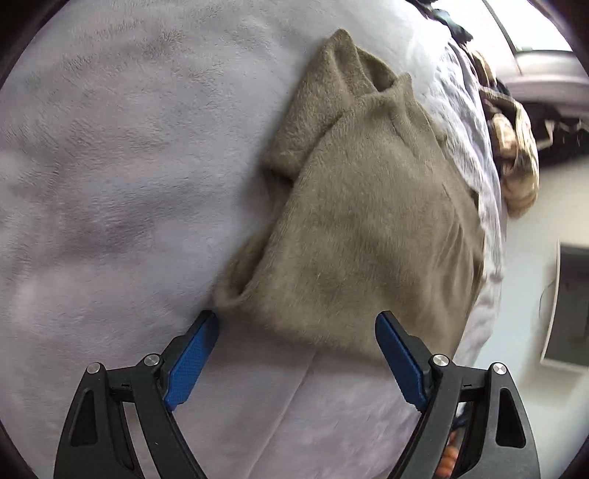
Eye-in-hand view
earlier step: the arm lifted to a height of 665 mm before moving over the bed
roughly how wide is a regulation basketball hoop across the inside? it's about 18 inches, or around 46 cm, across.
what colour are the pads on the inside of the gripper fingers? dark blue
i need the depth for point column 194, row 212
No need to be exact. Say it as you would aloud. ninety millimetres
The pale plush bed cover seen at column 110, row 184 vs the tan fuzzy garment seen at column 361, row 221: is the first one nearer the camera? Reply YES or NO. YES
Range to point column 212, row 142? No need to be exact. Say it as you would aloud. ninety-one millimetres
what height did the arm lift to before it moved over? it lifted to 665 mm.
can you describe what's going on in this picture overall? a brownish piece of fabric, probably clothing, lies loosely folded on a pale grey, soft-looking surface. two black gripper fingers with blue pads reach in from the bottom. there's some clutter and a white area off to the right.
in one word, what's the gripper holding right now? nothing
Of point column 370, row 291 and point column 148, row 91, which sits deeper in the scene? point column 370, row 291
